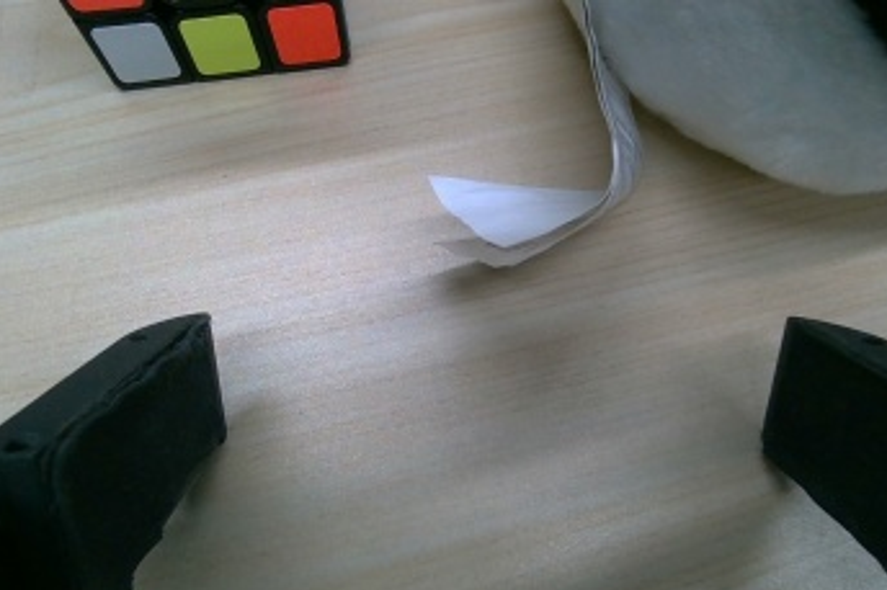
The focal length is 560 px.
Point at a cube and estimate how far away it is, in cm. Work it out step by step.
Location: (217, 39)
Edge pixels: (88, 45), (349, 45)
Size in the image = 349 - 88 = 261 px
Physical size: about 5.6 cm
Depth = focal length * physical size / size in the image = 560 * 5.6 / 261 = 12.0 cm
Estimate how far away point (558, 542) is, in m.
0.090
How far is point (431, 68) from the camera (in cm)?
13.6
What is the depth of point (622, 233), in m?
0.115
